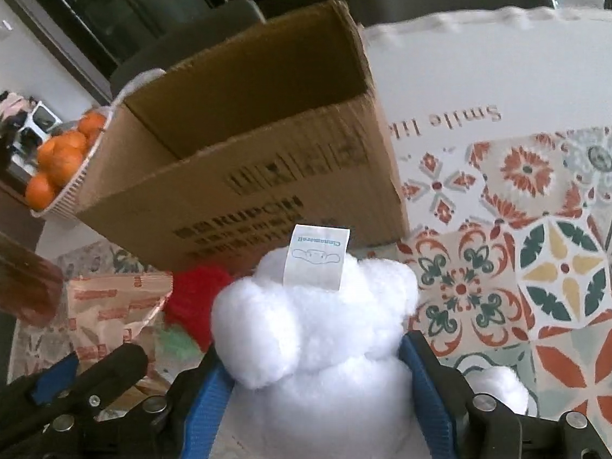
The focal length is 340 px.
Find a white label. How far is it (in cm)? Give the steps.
Position in the image: (316, 251)
Endpoints: (310, 286), (321, 226)
Size in pixels = √((321 − 310)² + (286 − 226)²) = 61 px
True size ≈ 2.0 cm
Depth = focal length × true size / size in pixels = 340 × 2.0 / 61 = 11.1 cm
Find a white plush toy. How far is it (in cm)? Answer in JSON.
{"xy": [322, 393], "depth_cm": 9.3}
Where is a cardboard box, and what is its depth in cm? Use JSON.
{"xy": [265, 133], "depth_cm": 15.9}
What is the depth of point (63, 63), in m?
1.093
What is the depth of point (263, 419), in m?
0.096
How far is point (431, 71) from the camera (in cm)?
35.5
